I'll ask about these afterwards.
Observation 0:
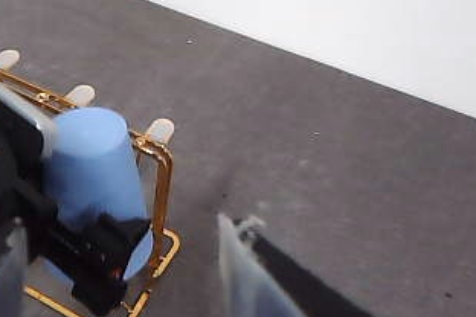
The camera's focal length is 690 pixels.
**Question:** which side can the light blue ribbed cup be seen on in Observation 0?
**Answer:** left

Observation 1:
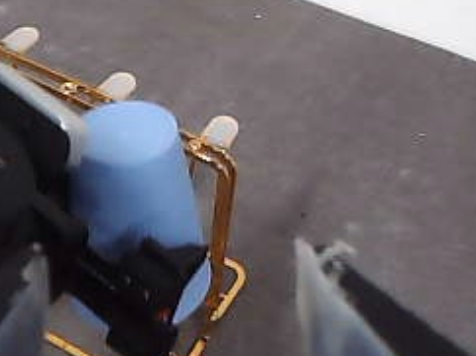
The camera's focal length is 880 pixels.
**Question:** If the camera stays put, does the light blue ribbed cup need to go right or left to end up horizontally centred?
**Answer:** right

